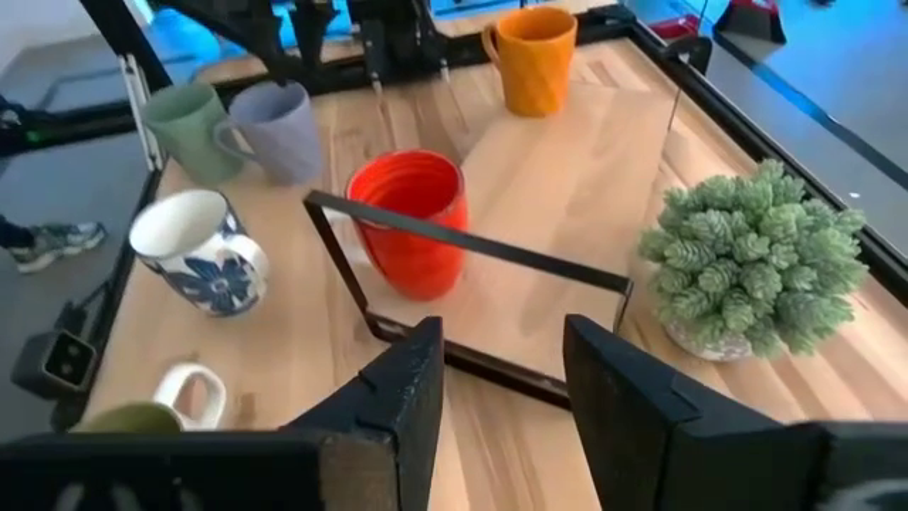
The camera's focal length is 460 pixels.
As the camera sees it, how much left or right, up or down, and forward or back does the orange mug located at column 528, row 47 need to travel to get to the blue-grey mug located at column 190, row 242? Give it in meters.

left 0.308 m, then down 0.204 m, then back 0.074 m

In this gripper camera view, is the blue-grey mug located at column 190, row 242 too wide to fit between fingers that open to 0.03 m?

yes

